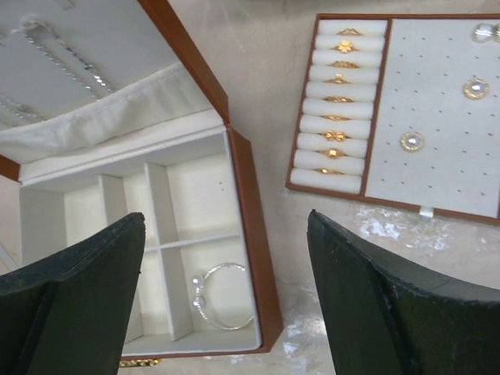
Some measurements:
In 'from the camera, the jewelry at [198, 282] is on the ___ of the lid at [66, 57]', which option is correct, right or left?
right
If this photo were turned upside down, would the lid at [66, 57] show up to the left or right of the jewelry at [198, 282]?
right
Scanning the photo from top to bottom, which of the lid at [66, 57] or the jewelry at [198, 282] would you reach first?
the lid
Suppose a radar at the camera lens pinged once. Would the echo off the jewelry at [198, 282] arrive after the echo off the lid at [66, 57]?
yes
